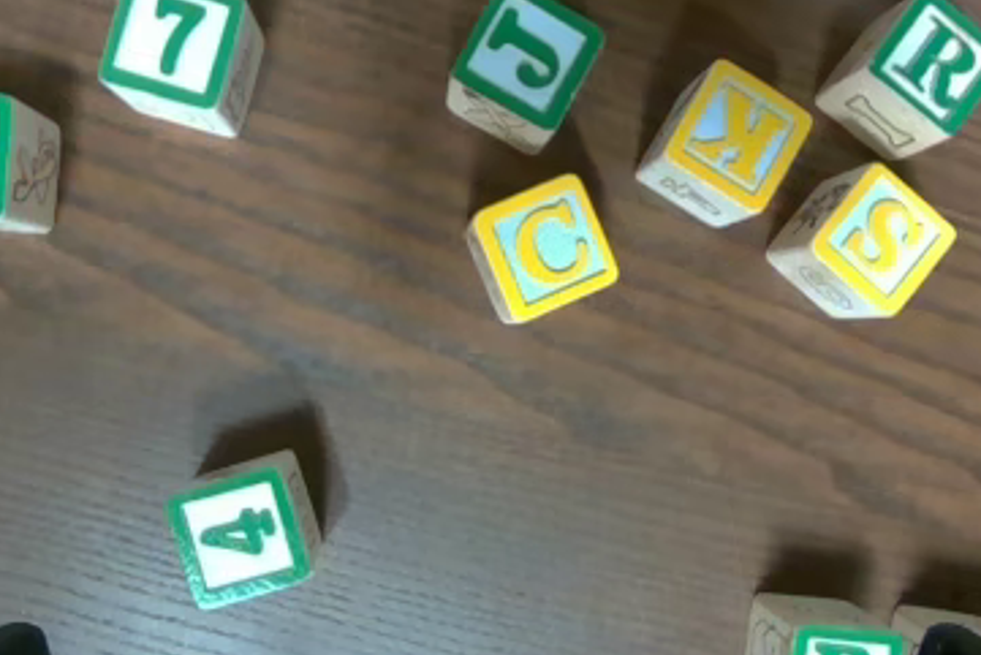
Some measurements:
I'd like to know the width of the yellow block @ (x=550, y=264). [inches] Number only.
1.2
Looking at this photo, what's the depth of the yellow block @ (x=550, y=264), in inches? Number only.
8.8
